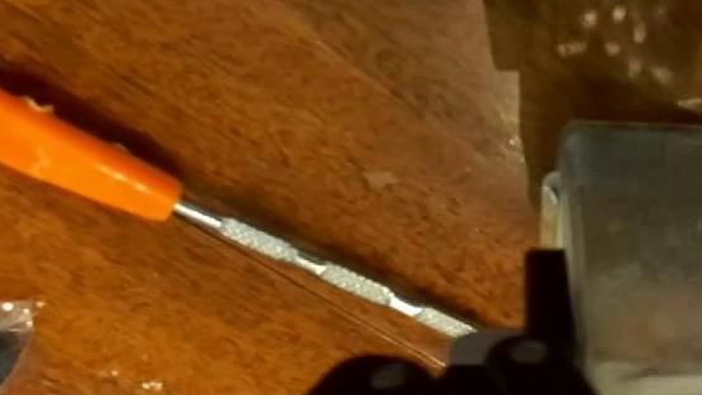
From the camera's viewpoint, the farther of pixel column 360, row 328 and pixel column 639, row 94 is pixel column 360, row 328.
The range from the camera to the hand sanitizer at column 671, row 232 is 16.0cm.
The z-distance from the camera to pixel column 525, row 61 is 20.7cm.
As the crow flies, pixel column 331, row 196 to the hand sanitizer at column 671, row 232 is 9.7cm.
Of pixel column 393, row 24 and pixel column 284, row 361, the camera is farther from pixel column 284, row 361.
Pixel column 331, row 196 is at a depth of 23.4cm.
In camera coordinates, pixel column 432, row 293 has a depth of 24.6cm.
